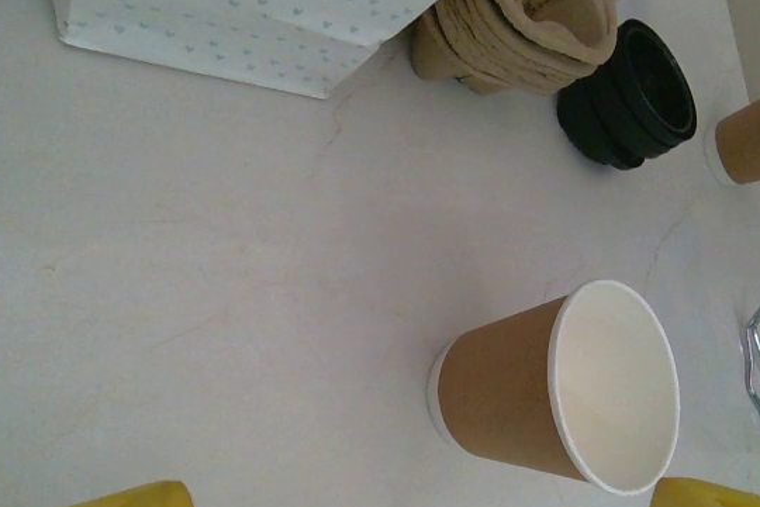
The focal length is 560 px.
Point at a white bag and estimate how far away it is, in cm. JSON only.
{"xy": [280, 27], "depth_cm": 21.1}
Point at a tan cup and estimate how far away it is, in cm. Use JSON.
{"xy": [505, 397], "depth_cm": 22.6}
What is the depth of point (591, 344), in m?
0.270
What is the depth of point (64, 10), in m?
0.194
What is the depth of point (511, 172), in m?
0.350
